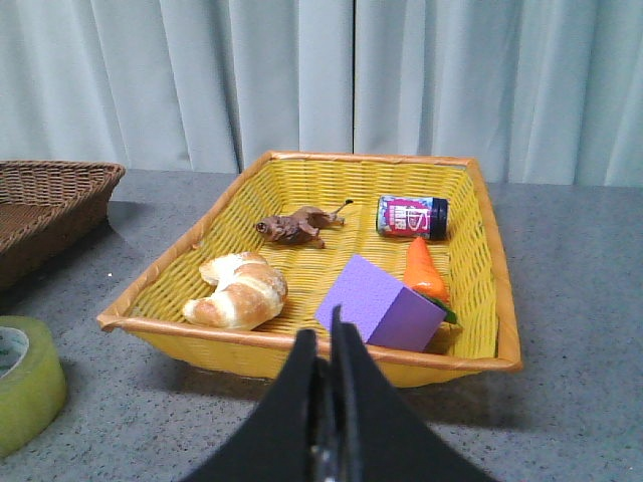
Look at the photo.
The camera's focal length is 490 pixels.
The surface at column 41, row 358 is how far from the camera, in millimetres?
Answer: ~357 mm
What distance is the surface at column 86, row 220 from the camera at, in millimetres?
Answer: ~614 mm
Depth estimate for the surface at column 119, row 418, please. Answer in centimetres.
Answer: ~36.2 cm
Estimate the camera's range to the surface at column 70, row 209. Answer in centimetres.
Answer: ~55.9 cm
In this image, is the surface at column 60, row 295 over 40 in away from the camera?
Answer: no
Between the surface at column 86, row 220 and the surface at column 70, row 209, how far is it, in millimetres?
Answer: ~57 mm
